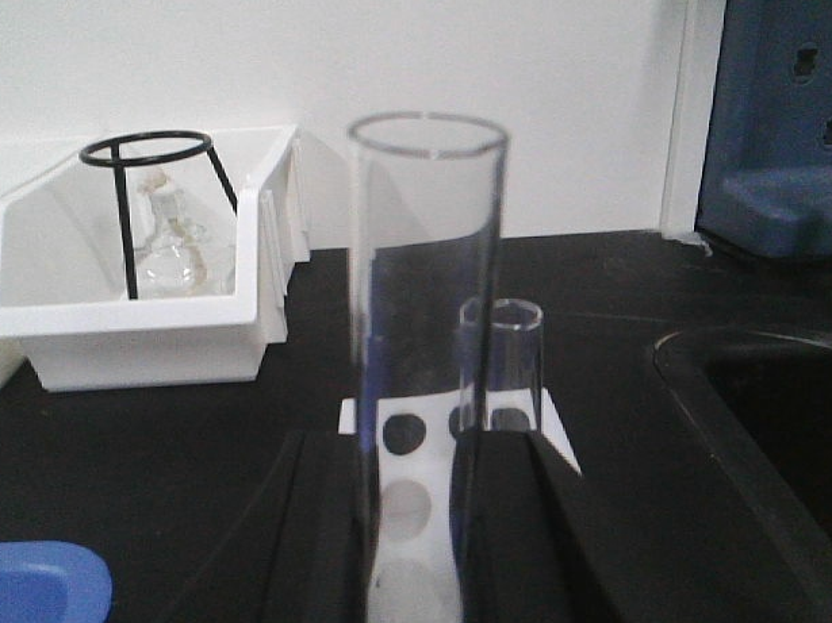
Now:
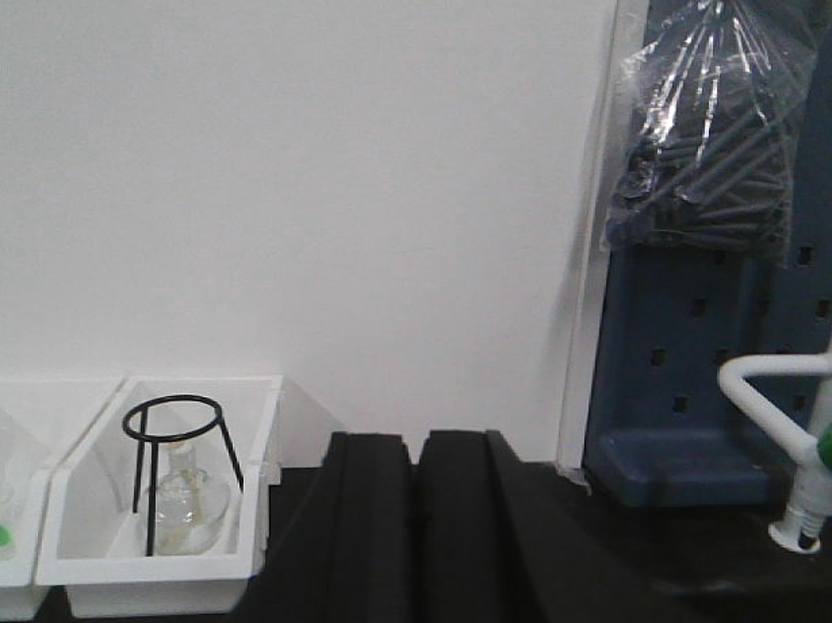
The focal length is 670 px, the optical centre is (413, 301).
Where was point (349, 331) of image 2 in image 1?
[380, 57]
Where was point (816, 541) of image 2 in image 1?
out of view
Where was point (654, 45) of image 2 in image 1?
out of view
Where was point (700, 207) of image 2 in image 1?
out of view
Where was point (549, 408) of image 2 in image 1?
[651, 155]
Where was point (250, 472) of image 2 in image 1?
[246, 194]
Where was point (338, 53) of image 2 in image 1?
out of view
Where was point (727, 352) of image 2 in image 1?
out of view
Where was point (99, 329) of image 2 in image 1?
[63, 70]
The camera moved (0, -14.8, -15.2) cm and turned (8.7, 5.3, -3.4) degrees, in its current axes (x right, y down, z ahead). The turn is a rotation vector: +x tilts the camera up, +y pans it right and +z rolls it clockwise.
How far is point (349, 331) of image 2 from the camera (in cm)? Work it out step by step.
In image 1: (380, 57)
Lens distortion: small
Without the rotation = (380, 57) rotated by (-8.7, -5.3, 3.4) degrees = (331, 162)
Parallax in y = 162 − 331 = -169 px
Pixels from centre = 162 − 301 = -139 px
Depth = (focal length × move down − pixels from centre × move ahead) / parallax = (670 × (-14.8) − (-139) × (-15.2)) / (-169) = (-9916 − 2112.8) / (-169) = -12028.8 / (-169) = 71.2 cm
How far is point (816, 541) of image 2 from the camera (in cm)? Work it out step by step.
In image 1: out of view, so can't triangulate
Estimated depth ≈ 65.3 cm
